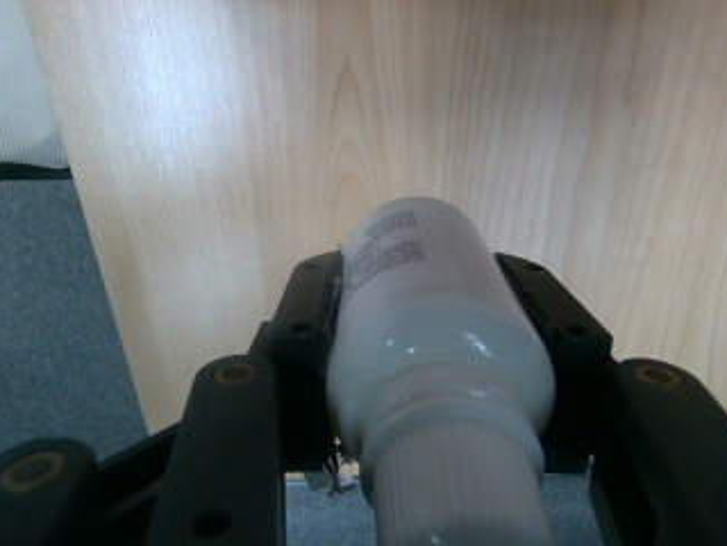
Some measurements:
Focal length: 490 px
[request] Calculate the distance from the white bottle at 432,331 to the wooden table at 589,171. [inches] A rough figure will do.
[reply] 8in
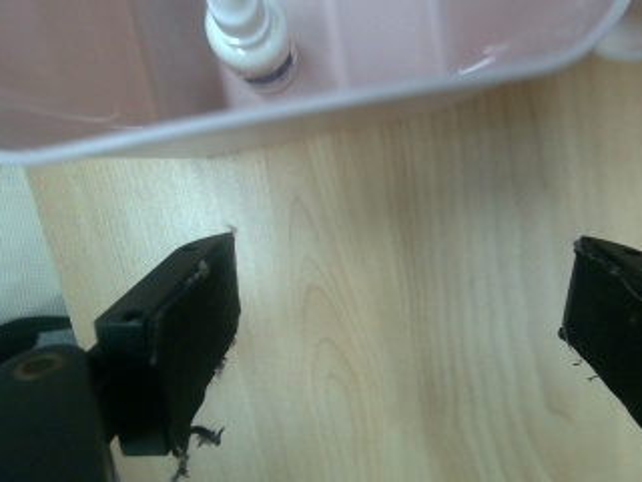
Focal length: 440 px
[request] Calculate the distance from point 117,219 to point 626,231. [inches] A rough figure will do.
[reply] 10in
